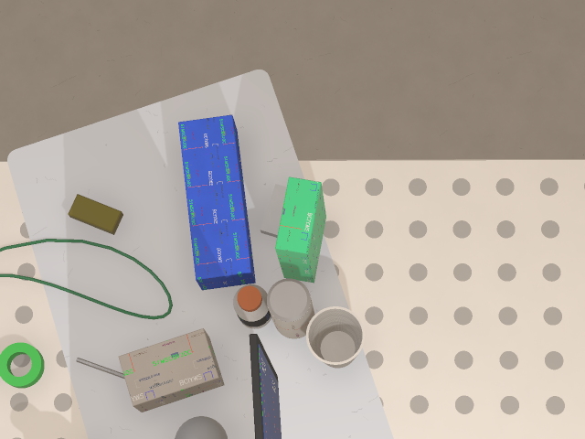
Quick one: the block near x=95, y=214 or the surface at x=202, y=75, which is farther out from the camera?
surface at x=202, y=75

Quick one: how much further out is the surface at x=298, y=147 than the surface at x=234, y=199 in meters?
1.03

Any idea how far the bottle near x=251, y=306 is from the surface at x=546, y=35 in meters?
1.33

Tell me the distance from the viewpoint to the bottle near x=251, y=306. Answer in meters.
1.85

